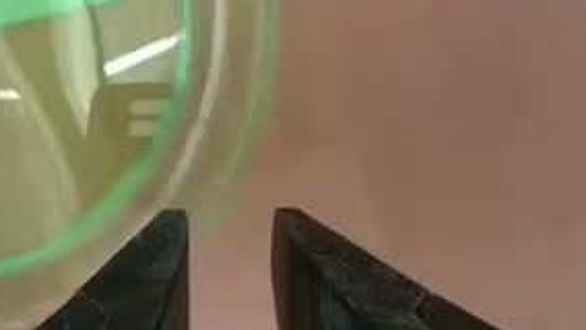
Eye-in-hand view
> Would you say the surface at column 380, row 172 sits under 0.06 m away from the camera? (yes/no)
No.
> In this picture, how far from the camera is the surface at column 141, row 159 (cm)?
I'd estimate 14.3 cm.
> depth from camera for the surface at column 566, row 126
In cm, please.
Around 14.2 cm.
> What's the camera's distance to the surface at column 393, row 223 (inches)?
Estimated at 5.7 in.
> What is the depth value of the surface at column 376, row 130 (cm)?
The surface at column 376, row 130 sits about 14.2 cm away.
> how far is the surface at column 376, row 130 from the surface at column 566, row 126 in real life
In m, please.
Estimated: 0.036 m.
